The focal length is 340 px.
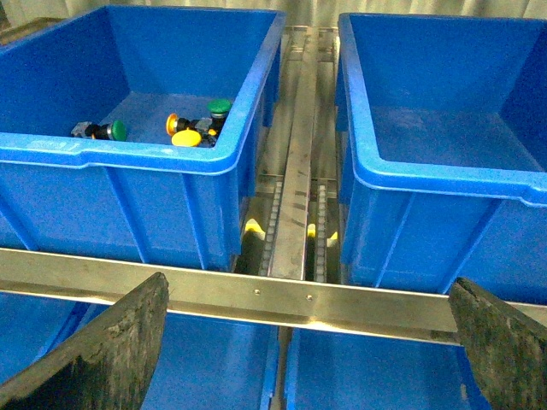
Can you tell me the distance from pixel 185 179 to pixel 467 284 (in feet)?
0.781

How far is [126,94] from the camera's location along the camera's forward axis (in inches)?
28.23

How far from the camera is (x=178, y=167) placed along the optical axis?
0.885 feet

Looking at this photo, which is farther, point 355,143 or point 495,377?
point 355,143

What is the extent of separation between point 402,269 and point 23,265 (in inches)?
15.79

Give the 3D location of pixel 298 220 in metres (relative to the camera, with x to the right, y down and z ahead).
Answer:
(0.030, 0.014, 0.408)

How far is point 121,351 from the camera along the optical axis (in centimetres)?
7.5

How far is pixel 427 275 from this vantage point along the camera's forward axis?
337 mm

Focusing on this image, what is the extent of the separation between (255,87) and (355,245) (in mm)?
197

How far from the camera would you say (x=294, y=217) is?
0.410 m

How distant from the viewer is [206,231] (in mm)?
340

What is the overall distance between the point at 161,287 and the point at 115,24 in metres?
0.721

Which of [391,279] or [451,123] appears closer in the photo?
[391,279]

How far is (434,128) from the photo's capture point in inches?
25.37

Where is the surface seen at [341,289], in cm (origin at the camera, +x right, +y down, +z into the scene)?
(6.4, 7.5, 32.1)

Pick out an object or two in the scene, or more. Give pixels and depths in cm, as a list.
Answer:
- blue bin [155,157]: 26.5 cm

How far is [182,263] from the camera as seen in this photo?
0.378 metres
